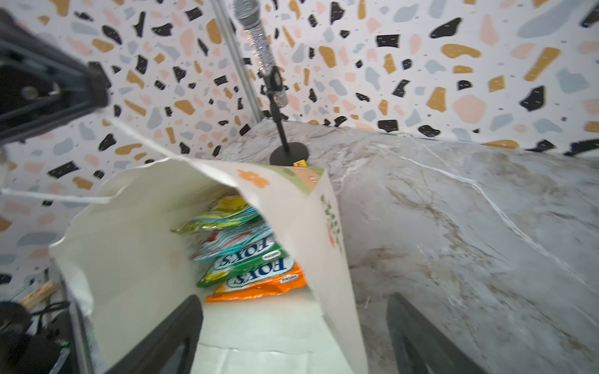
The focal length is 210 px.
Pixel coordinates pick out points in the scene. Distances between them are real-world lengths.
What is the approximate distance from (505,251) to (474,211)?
70mm

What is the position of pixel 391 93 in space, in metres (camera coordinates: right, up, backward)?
(0.244, 0.218, -0.531)

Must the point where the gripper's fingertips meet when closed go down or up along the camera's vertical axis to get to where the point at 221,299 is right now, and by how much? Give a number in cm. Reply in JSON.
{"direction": "down", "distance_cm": 8.8}

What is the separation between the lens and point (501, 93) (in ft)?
1.321

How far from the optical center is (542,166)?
0.370 metres

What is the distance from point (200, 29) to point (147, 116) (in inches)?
12.29

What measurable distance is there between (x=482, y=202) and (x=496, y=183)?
0.175ft

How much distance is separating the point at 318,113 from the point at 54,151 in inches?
27.90

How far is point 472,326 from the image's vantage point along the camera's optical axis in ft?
0.798

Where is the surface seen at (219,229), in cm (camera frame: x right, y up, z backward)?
(-11.1, -6.1, -30.8)

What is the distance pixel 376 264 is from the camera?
1.065 ft

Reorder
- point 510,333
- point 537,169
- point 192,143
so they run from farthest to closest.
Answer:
point 192,143 → point 537,169 → point 510,333

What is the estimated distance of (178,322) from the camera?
0.076m

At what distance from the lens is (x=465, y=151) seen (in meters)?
0.442

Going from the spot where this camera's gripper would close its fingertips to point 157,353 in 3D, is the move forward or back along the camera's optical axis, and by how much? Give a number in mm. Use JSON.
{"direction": "back", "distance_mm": 30}

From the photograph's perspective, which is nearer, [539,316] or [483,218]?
[539,316]

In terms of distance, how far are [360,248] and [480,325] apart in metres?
0.160

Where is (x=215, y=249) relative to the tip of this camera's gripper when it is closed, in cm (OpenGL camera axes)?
(-10.6, -3.0, -18.9)

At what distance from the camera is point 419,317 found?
76 mm

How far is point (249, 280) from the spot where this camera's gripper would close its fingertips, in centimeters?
19.5

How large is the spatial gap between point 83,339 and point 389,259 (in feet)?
1.758

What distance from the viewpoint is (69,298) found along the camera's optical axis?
441 mm

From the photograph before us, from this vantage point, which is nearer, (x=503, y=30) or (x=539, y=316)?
(x=539, y=316)

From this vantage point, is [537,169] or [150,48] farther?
[150,48]

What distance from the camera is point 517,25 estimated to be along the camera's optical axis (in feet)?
1.130

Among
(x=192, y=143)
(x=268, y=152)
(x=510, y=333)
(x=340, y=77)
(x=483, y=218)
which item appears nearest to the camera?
(x=510, y=333)

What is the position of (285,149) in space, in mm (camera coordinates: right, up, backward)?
(-25, 93, -580)
